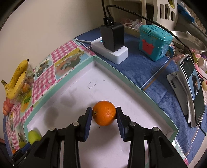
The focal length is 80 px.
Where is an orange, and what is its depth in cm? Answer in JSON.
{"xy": [104, 113], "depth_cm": 9.8}
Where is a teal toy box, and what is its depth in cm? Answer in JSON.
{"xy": [154, 42], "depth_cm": 13.3}
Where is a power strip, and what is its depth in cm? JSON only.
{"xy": [117, 56], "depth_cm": 17.4}
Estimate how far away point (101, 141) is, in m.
0.115
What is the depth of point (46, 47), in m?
0.278
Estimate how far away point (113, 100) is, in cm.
14.5
